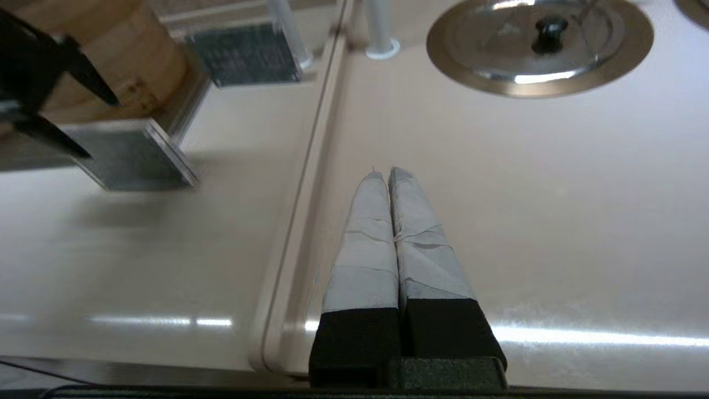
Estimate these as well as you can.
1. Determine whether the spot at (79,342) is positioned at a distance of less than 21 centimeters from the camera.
Nope
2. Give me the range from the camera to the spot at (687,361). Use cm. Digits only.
26.8
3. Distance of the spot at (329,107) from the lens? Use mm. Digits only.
490
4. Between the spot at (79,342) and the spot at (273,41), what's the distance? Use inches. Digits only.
17.7
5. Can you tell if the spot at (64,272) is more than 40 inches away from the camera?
Nope
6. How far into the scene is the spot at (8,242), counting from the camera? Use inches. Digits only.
20.6
